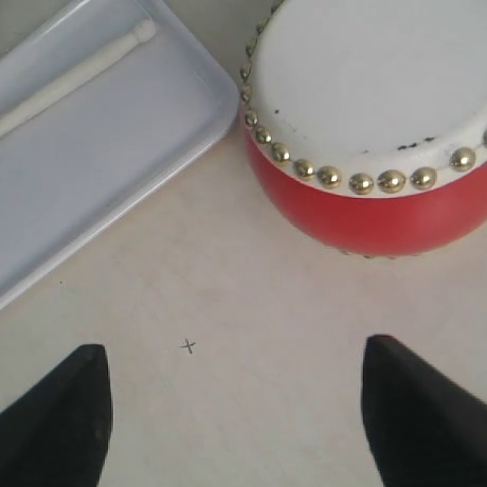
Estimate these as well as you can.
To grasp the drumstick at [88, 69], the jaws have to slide left.
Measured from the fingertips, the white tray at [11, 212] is 312mm away.
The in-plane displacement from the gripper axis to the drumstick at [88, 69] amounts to 102mm left and 51mm up.
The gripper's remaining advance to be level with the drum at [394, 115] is 102mm.
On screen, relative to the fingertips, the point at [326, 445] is lower.
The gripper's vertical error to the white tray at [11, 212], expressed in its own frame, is 46mm down.
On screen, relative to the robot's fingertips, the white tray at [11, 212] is higher.
